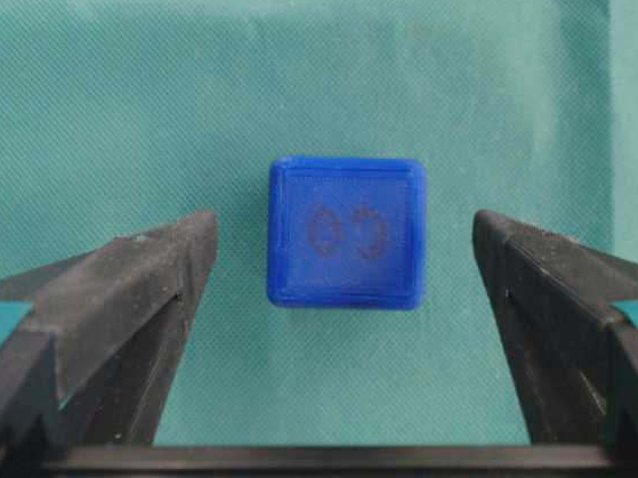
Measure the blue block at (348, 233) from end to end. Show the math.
Real size ≈ 3.9 cm
Endpoints: (268, 231), (426, 235)
Size in pixels = √((426 - 268)² + (235 - 231)²) = 158 px
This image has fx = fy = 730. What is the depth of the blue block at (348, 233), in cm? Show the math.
Distance from the camera = focal length × real size / size in pixels = 730 × 3.9 / 158 = 18.0 cm
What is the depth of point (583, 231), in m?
0.220
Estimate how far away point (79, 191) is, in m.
0.219
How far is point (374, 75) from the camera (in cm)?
22.3
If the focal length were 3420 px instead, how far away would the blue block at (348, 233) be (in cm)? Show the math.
Distance from the camera = focal length × real size / size in pixels = 3420 × 3.9 / 158 = 84.4 cm
